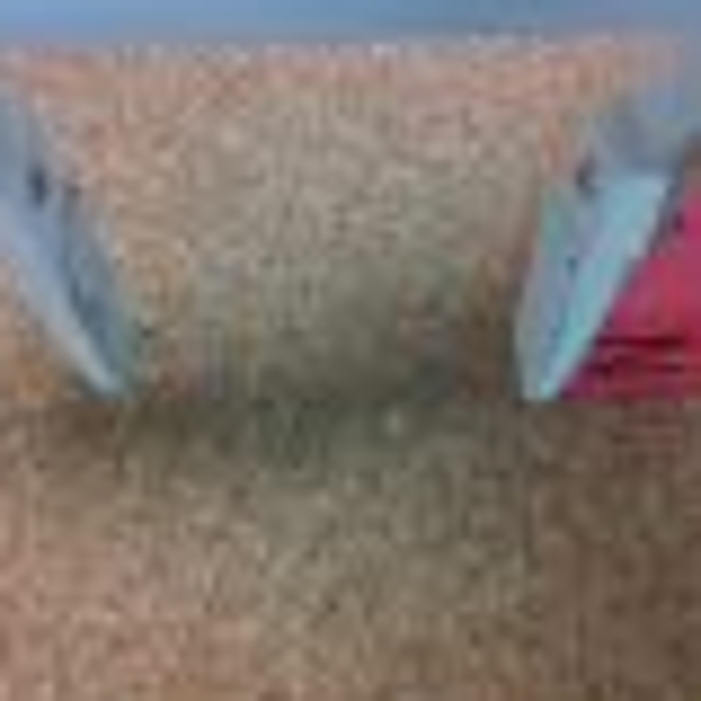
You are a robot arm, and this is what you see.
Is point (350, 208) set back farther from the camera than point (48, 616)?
Yes
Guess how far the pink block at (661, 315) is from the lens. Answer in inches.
7.1 inches
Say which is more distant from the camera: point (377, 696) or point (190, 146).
Point (190, 146)
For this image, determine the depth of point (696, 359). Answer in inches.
7.8 inches
